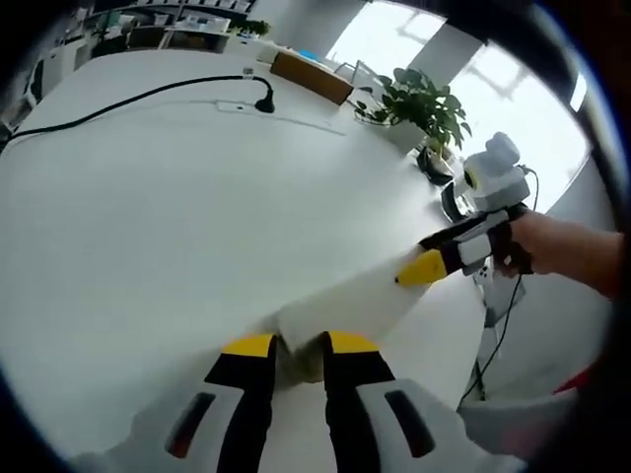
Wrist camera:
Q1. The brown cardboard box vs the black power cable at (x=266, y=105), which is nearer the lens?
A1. The black power cable

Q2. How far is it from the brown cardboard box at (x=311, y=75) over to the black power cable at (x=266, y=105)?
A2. About 43.7 cm

